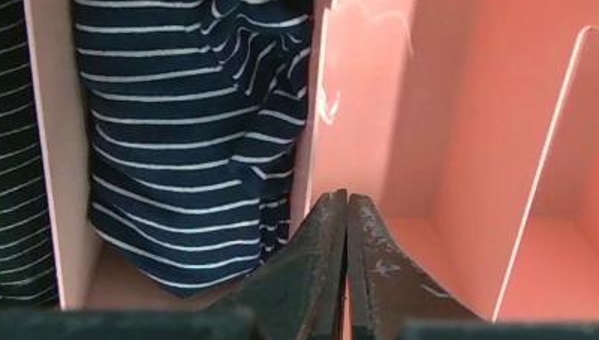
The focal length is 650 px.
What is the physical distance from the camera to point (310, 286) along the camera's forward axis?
9.1 centimetres

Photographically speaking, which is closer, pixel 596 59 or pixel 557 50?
pixel 557 50

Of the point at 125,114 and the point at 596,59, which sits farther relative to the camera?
the point at 596,59

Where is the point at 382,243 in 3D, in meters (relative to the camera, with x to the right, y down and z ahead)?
(0.014, 0.012, 0.108)

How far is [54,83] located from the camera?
0.491 feet

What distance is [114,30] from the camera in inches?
6.00

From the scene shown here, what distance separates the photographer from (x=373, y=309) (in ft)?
0.269

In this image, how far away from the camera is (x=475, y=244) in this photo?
20.6 centimetres

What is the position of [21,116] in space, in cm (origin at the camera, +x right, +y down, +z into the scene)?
(-6.4, -1.3, 15.5)

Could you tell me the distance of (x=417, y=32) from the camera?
20.5 cm

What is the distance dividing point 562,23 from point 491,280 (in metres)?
0.083

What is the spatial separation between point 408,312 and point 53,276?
0.132m

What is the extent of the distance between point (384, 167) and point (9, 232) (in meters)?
0.122

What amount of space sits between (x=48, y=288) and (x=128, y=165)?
44 mm

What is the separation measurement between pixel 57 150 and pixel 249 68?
1.94 inches

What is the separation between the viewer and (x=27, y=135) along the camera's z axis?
15.8cm

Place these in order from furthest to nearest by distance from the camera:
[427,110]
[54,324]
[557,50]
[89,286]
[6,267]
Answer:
[427,110] > [89,286] > [6,267] > [557,50] > [54,324]

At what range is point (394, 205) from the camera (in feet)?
0.791

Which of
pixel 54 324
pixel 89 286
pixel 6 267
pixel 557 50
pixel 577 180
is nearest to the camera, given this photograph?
pixel 54 324

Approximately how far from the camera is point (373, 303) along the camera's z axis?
0.274ft

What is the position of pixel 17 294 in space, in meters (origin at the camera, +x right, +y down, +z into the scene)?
(-0.076, 0.033, 0.183)

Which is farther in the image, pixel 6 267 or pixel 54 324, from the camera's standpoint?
pixel 6 267

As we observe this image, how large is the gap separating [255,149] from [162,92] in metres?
0.028
